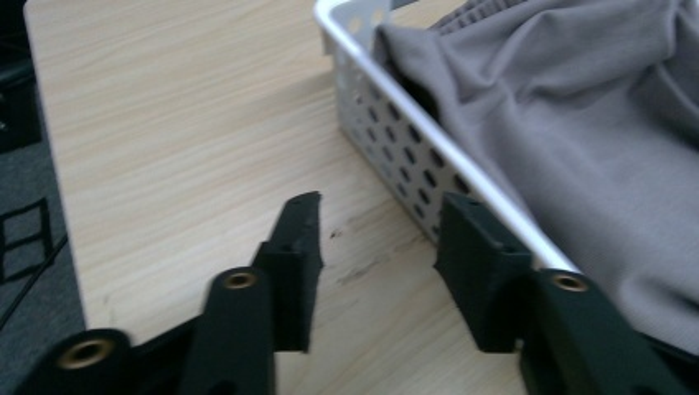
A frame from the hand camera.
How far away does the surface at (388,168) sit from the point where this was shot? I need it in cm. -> The surface at (388,168) sits about 18.2 centimeters away.
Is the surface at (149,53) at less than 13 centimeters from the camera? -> no
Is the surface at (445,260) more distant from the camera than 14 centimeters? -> no
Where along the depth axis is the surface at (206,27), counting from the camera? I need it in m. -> Depth: 0.271 meters.
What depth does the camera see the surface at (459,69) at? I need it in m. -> Approximately 0.176 meters.
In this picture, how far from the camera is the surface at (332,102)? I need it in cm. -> 23.3 centimeters or so.
